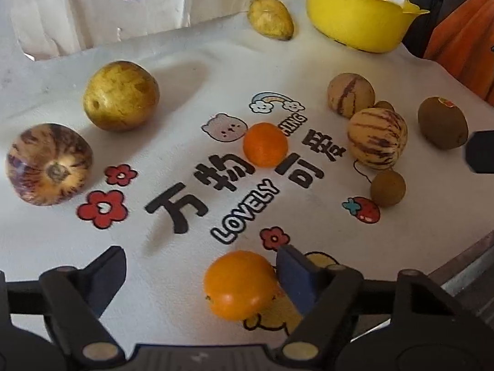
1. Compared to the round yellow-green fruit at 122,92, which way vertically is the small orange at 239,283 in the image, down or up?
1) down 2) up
1
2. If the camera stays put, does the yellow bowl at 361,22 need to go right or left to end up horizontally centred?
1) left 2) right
1
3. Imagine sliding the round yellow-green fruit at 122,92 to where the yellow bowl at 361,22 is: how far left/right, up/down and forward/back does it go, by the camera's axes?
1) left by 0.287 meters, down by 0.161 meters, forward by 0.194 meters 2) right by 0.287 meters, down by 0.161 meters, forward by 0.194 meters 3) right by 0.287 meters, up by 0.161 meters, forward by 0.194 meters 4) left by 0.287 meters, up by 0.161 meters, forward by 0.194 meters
3
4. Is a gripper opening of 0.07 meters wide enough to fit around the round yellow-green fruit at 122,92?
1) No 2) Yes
2
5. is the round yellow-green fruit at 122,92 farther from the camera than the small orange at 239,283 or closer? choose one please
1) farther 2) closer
1
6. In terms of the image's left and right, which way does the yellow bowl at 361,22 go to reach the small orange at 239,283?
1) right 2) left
2
